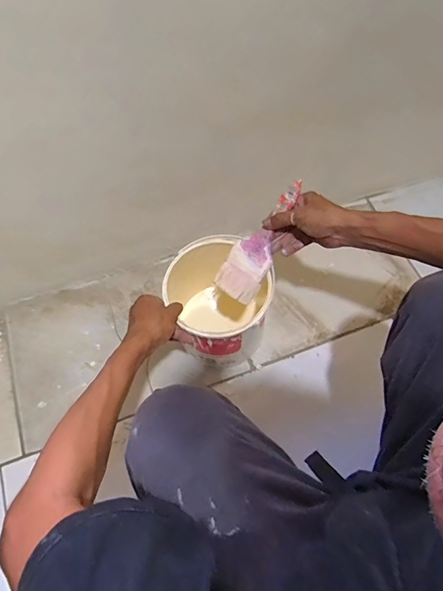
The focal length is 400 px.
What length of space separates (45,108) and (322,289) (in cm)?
59.8

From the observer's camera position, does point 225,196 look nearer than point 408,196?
Yes

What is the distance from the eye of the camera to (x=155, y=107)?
0.568 meters

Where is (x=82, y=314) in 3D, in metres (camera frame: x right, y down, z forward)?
(-0.284, 0.038, 0.815)

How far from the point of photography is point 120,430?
0.721 m

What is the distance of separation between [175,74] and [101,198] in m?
0.257

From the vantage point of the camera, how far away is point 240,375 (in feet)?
2.505

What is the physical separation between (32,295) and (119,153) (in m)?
0.370

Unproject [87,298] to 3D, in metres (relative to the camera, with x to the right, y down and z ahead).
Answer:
(-0.279, 0.006, 0.829)

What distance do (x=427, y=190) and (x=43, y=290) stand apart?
0.863 meters

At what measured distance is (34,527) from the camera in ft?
1.036

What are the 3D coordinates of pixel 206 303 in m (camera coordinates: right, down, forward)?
(-0.029, 0.017, 0.779)

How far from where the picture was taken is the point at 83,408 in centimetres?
41.4

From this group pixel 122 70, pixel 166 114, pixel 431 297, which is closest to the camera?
pixel 431 297

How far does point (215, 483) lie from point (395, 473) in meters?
0.222

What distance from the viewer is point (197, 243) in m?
0.681

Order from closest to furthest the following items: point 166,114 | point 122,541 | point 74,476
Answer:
1. point 122,541
2. point 74,476
3. point 166,114

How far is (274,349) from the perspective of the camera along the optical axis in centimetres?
77.4

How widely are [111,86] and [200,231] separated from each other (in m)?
0.355

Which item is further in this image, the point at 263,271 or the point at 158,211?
the point at 158,211

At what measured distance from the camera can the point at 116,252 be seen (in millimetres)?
814

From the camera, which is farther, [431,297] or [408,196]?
[408,196]

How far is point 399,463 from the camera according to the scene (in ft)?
1.506
